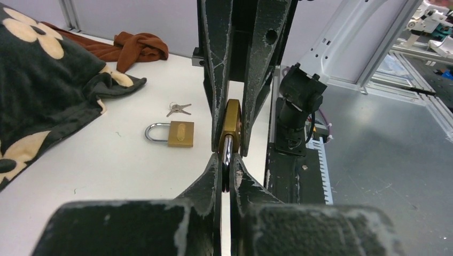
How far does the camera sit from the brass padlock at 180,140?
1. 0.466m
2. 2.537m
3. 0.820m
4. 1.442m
1
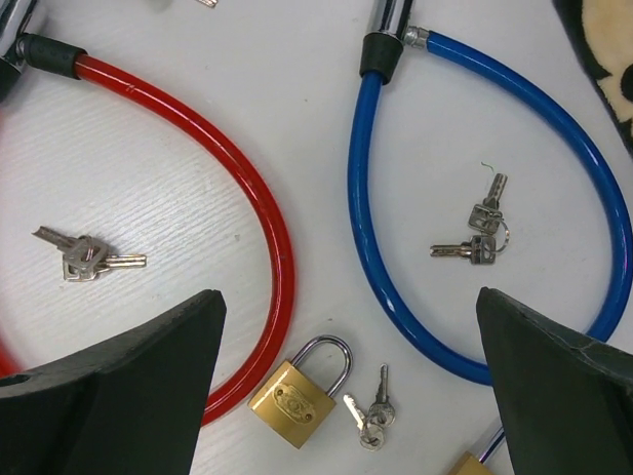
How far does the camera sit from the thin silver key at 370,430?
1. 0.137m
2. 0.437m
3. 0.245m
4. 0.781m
3
